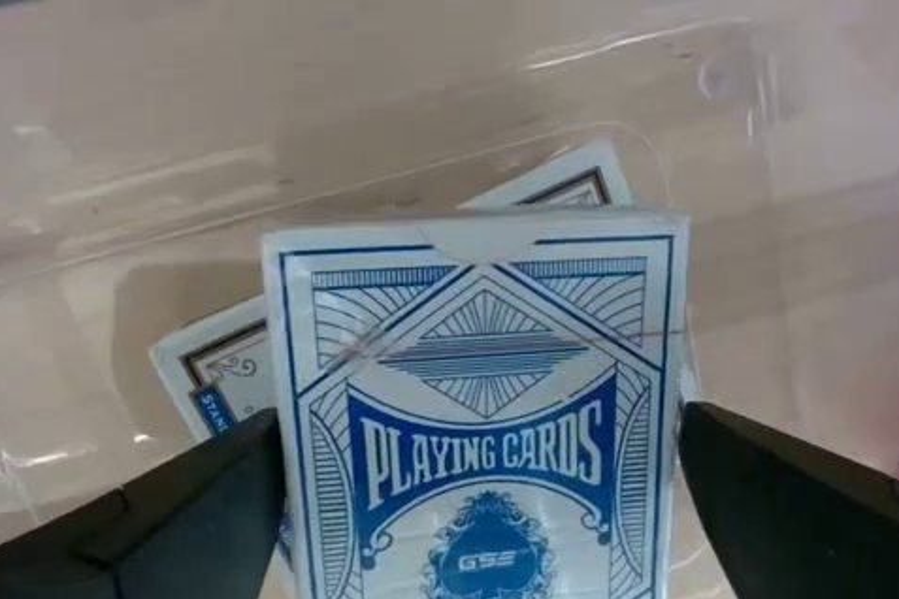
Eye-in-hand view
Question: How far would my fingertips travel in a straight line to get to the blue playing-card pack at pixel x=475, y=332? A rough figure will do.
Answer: roughly 3 centimeters

